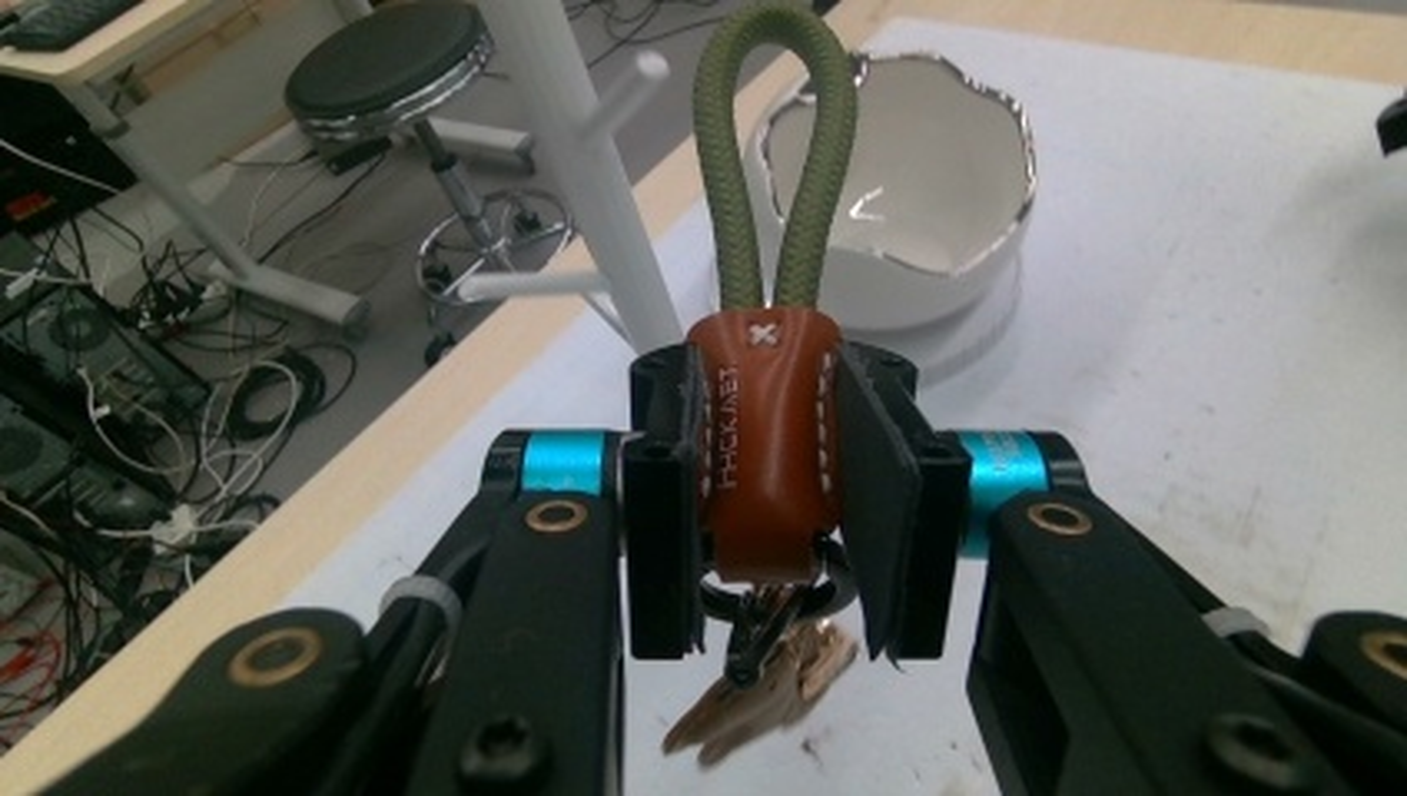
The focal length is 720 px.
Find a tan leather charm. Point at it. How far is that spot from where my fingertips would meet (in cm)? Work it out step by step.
Where the fingertips would meet: at (765, 445), depth: about 11.4 cm
Tan leather charm: at (768, 485), depth: about 9.3 cm
Ahead = object depth - fingertip depth = 9.3 - 11.4 = -2.1 cm
Right of the fingertips: about -0.1 cm
Down from the fingertips: about 0.4 cm
Distance = sqrt(ahead^2 + right^2 + down^2) = sqrt((-2.1)^2 + (-0.1)^2 + 0.4^2) = 2.1 cm
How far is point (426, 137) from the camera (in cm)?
116.3
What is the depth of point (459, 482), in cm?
37.5
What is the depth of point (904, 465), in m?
0.07
